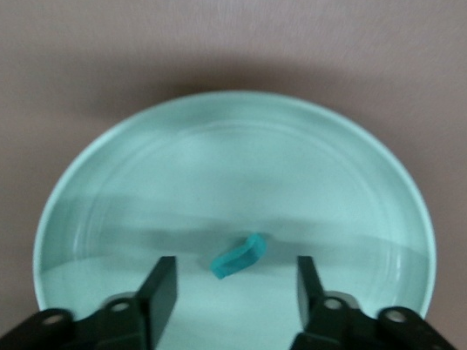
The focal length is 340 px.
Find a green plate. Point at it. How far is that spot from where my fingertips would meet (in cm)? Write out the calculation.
Where the fingertips would meet: at (235, 272), depth ≈ 16.4 cm
Green plate: at (106, 184), depth ≈ 16.3 cm
Forward = object depth − fingertip depth = 16.3 − 16.4 = -0.1 cm
Right of the fingertips ≈ -6.3 cm
Down from the fingertips ≈ -4.3 cm
Straight-line distance = √(forward² + right² + down²) = √((-0.1)² + (-6.3)² + (-4.3)²) = 7.6 cm
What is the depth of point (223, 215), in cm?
17.9
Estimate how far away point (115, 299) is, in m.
0.115
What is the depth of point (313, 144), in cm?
16.7
